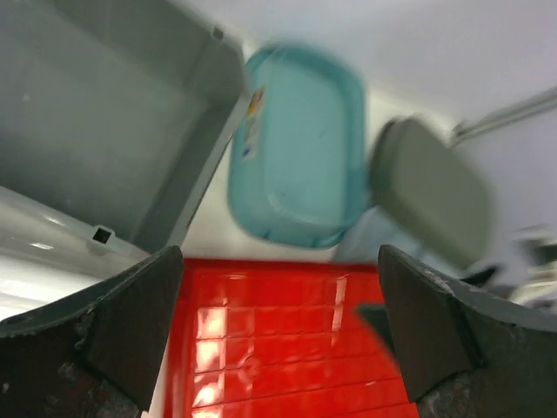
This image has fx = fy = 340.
- If I'm looking through this camera, how far away is point column 231, row 75?
Options: 285 mm | 464 mm | 757 mm
- 464 mm
- I'd like the distance from the camera to point column 324, row 322.
Options: 270 mm | 974 mm | 513 mm
- 513 mm
- What's the range from the camera to point column 459, row 342?
Options: 40 mm | 81 mm
- 81 mm
- Report the depth value at point column 104, row 400.
Options: 164 mm | 42 mm | 83 mm | 21 mm
- 83 mm
- Find the depth of point column 476, row 252.
Options: 2347 mm | 1319 mm | 741 mm | 4179 mm
- 741 mm
